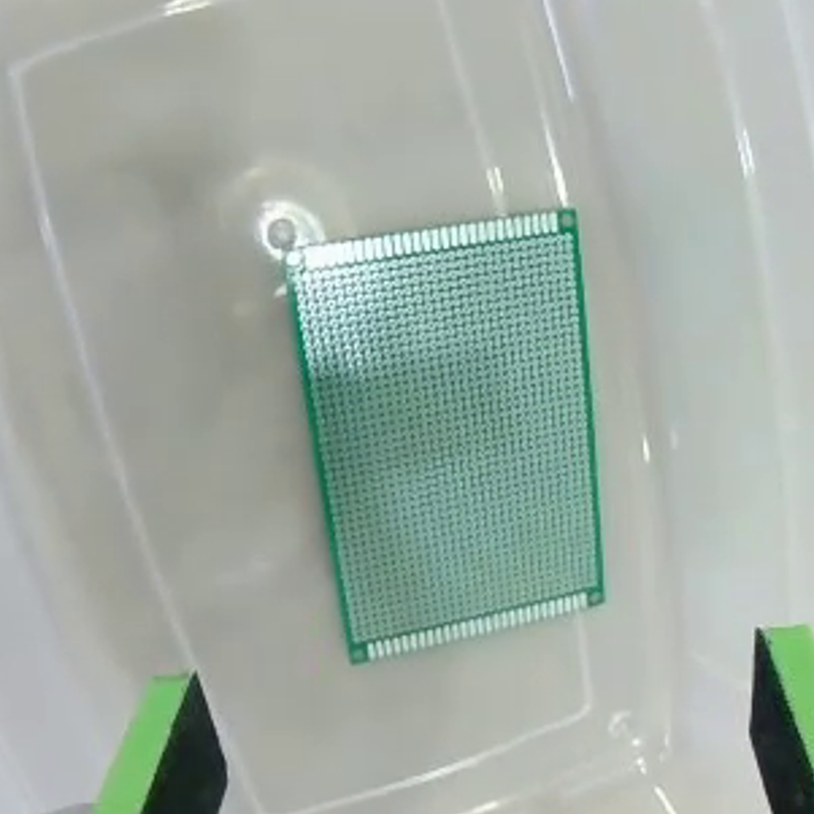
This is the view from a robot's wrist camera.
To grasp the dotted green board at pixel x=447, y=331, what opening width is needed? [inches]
3.2 in
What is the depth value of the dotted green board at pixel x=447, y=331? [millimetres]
265 mm
